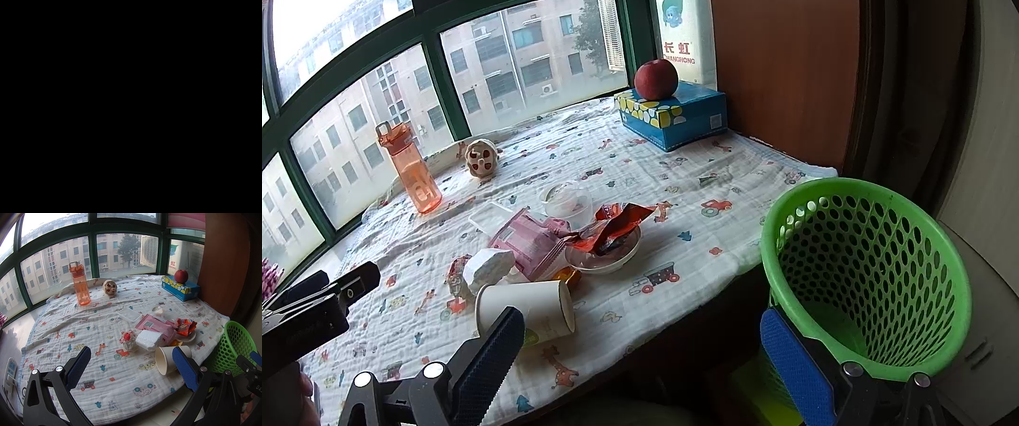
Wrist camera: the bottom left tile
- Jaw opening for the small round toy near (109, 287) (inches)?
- My estimate is 3.4 in.
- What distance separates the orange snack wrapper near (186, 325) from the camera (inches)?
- Looks like 12.4 in.
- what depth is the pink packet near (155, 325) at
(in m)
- It's 0.316 m away.
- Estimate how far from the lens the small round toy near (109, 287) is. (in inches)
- It's roughly 21.0 in from the lens.
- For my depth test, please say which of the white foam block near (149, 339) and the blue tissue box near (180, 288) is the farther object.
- The blue tissue box, it's more distant.
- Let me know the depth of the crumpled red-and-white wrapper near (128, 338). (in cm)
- It's roughly 27.8 cm from the lens.
